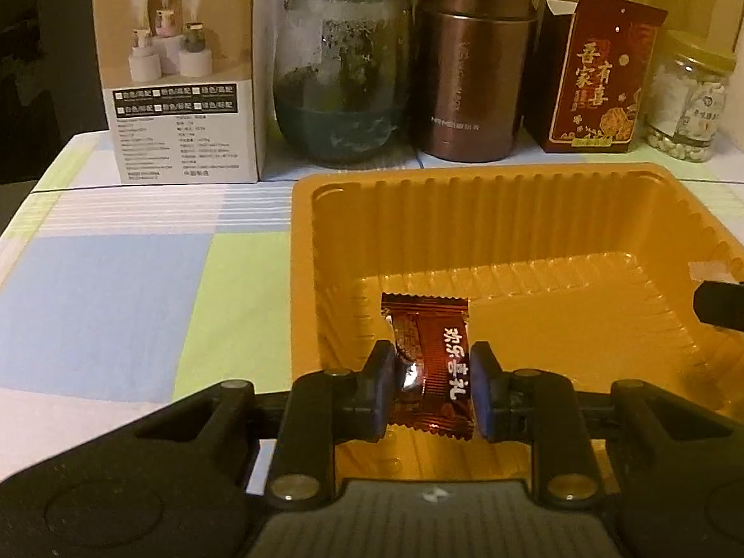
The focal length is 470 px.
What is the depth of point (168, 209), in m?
0.336
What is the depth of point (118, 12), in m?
0.264
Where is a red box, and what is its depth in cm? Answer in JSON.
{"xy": [606, 77], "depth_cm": 42.9}
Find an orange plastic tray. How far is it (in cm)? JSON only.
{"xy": [669, 216], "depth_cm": 31.1}
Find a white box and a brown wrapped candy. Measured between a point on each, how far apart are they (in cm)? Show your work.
White box: at (184, 71), depth ≈ 30.7 cm
Brown wrapped candy: at (431, 362), depth ≈ 15.0 cm
Difference in the image plane ≈ 25.1 cm
Depth difference = 30.7 − 15.0 = 15.7 cm
Straight-line distance = √(difference in the image plane² + depth difference²) = √(25.1² + 15.7²) = 29.6 cm
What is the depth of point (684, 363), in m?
0.266
